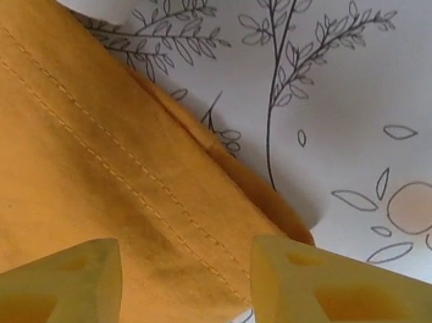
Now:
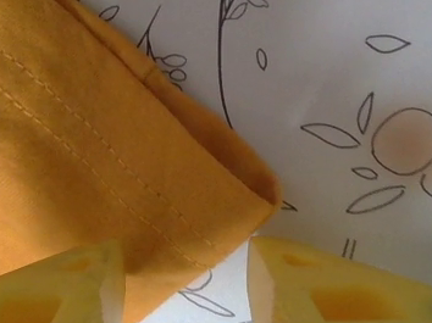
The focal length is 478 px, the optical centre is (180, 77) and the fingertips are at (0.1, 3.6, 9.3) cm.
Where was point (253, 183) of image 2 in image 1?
[289, 231]
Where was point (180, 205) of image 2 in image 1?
[229, 246]
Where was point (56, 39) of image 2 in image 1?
[139, 115]
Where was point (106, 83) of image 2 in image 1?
[177, 151]
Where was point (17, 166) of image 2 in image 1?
[102, 215]
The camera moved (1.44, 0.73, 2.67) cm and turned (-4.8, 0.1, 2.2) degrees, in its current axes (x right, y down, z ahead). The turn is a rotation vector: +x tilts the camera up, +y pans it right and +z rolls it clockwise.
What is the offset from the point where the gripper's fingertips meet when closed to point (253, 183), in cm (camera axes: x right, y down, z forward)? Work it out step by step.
In image 1: (289, 231)
Lens distortion: small
Corrected for the turn = (289, 231) rotated by (4.8, -0.1, -2.2) degrees = (291, 184)
Parallax in x = 291 - 253 = 38 px
Pixels from centre = 291 - 180 = 111 px
Depth = (focal length * move right - pixels from centre * move ahead) / parallax = (478 * 1.44 - 111 * 2.67) / 38 = (688.32 - 296.37) / 38 = 391.95 / 38 = 10.3 cm
Right of the camera = (x - centre x) * depth / focal length = (253 - 180) * 10.3 / 478 = 1.6 cm
Down from the camera = (y - centre y) * depth / focal length = (183 - 77) * 10.3 / 478 = 2.3 cm
From the fingertips = (right, down, depth) - fingertips = (1.6, 2.3, 10.3) - (0.1, 3.6, 9.3) = (1.5, -1.3, 1.0) cm
Between the fingers? maybe
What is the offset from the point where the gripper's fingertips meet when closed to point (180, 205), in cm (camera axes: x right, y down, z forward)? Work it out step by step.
In image 1: (229, 246)
Lens distortion: small
Corrected for the turn = (229, 246) rotated by (4.8, -0.1, -2.2) degrees = (232, 200)
Parallax in x = 232 - 180 = 52 px
Pixels from centre = 232 - 180 = 52 px
Depth = (focal length * move right - pixels from centre * move ahead) / parallax = (478 * 1.44 - 52 * 2.67) / 52 = (688.32 - 138.84) / 52 = 549.48 / 52 = 10.6 cm
Right of the camera = (x - centre x) * depth / focal length = (180 - 180) * 10.6 / 478 = 0.0 cm
Down from the camera = (y - centre y) * depth / focal length = (205 - 77) * 10.6 / 478 = 2.8 cm
From the fingertips = (right, down, depth) - fingertips = (0.0, 2.8, 10.6) - (0.1, 3.6, 9.3) = (-0.1, -0.8, 1.3) cm
Between the fingers? maybe
